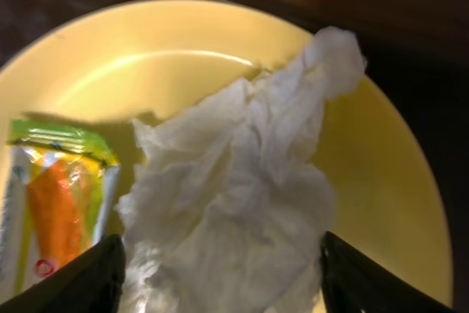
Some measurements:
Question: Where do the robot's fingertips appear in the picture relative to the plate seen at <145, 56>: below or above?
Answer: below

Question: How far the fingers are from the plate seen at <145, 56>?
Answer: 7.7 cm

